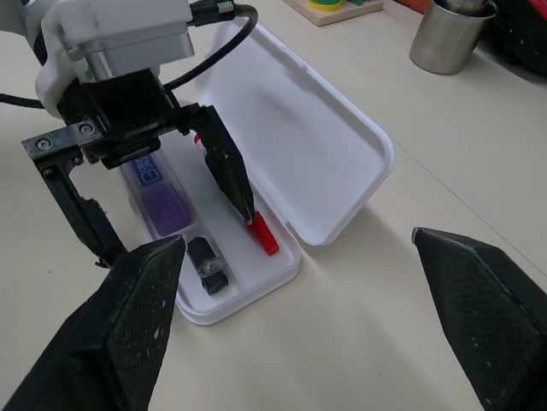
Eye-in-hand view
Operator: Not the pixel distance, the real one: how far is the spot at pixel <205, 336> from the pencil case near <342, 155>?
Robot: Measured in 3D, the distance from the spot at pixel <205, 336> to the pencil case near <342, 155> is 144 mm.
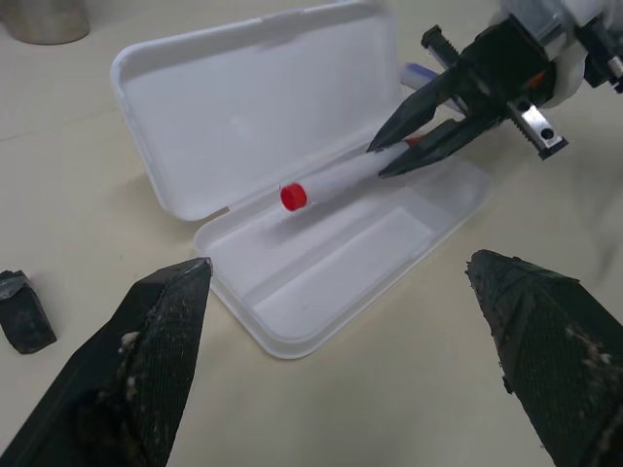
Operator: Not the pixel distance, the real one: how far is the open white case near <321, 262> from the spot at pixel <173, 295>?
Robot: Measured in 3D, the distance from the open white case near <321, 262> to the spot at pixel <173, 295> is 149 mm.
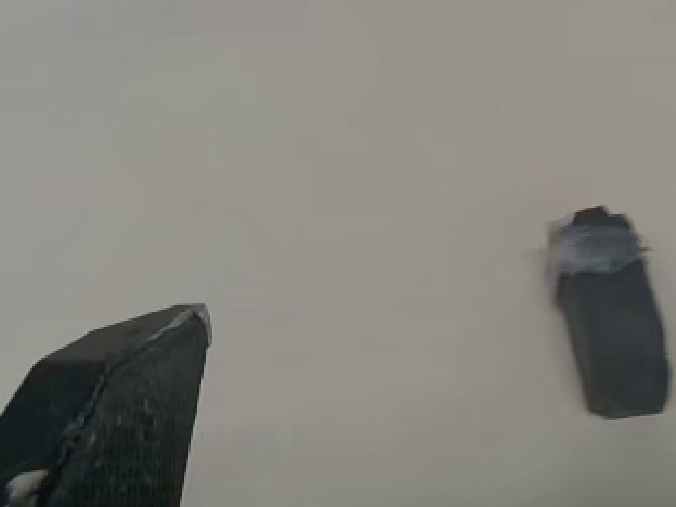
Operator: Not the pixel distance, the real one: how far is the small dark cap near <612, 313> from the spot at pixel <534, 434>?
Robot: Measured in 3D, the distance from the small dark cap near <612, 313> to the spot at pixel <534, 434> is 26 mm.
